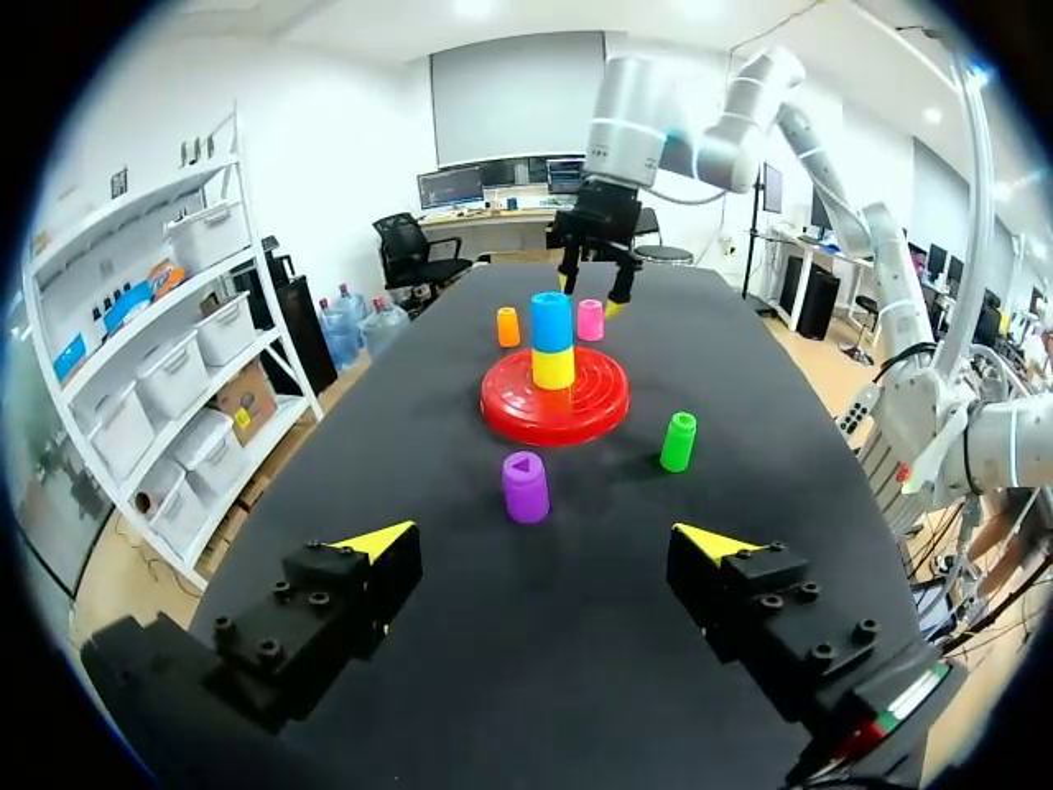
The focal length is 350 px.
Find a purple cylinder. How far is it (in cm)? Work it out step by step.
Location: (527, 487)
Edge pixels: (502, 487), (548, 487)
Size in the image = 548 − 502 = 46 px
True size ≈ 3.5 cm
Distance from the camera = focal length × true size ÷ size in the image = 350 × 3.5 ÷ 46 = 26.6 cm
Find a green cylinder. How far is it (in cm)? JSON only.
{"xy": [678, 441], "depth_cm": 28.8}
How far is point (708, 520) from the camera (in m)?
0.26
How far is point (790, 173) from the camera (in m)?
2.26
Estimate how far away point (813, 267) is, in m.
2.18
